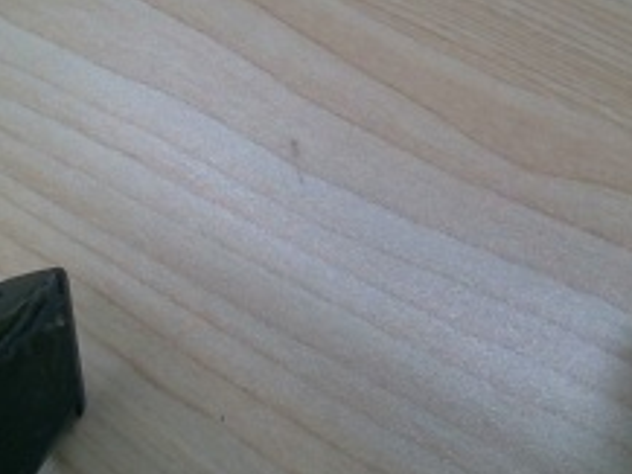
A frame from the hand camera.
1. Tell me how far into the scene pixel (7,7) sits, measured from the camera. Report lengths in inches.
Its depth is about 5.5 in.
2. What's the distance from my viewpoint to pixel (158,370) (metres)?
Roughly 0.103 m from the viewpoint.
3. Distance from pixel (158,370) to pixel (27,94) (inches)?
About 2.6 in, straight-line.
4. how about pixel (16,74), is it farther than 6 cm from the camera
yes
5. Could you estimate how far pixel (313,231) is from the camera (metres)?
Roughly 0.113 m.
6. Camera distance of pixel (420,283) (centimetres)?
Looks like 10.8 cm.
